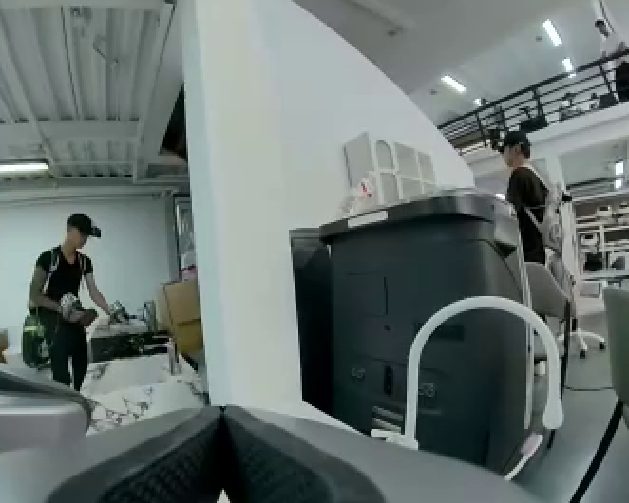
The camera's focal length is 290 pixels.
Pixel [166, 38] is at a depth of 134.3 cm.
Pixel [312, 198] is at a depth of 208.6 cm.
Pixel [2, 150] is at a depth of 170.5 cm.
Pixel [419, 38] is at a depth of 493.2 cm.
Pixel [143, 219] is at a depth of 321.7 cm.
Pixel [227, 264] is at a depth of 71.6 cm.
